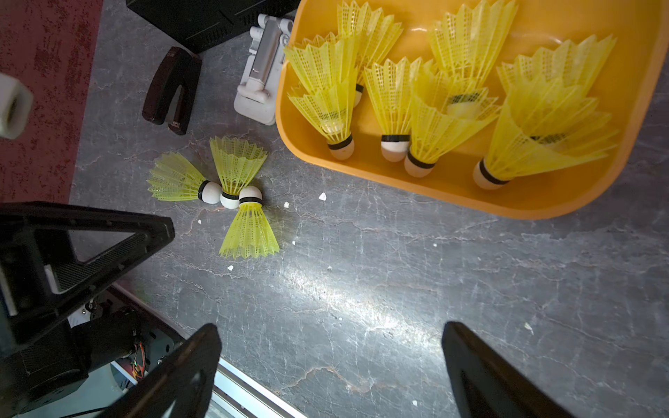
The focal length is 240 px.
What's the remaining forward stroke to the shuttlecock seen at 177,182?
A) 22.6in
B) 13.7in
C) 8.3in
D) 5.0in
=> C) 8.3in
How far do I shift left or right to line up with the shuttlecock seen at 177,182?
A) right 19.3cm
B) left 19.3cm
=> B) left 19.3cm
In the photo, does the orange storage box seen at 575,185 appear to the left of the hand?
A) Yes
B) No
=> B) No
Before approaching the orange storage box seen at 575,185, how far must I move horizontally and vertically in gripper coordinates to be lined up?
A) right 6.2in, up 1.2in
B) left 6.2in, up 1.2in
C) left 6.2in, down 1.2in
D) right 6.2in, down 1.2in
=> A) right 6.2in, up 1.2in
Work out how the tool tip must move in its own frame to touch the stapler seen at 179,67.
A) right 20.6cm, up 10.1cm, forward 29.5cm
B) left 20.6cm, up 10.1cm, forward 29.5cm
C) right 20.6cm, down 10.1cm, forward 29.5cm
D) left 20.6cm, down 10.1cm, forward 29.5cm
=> B) left 20.6cm, up 10.1cm, forward 29.5cm
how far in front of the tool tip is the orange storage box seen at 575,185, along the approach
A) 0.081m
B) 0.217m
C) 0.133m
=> A) 0.081m
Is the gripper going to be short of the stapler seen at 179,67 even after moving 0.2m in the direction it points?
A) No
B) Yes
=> B) Yes
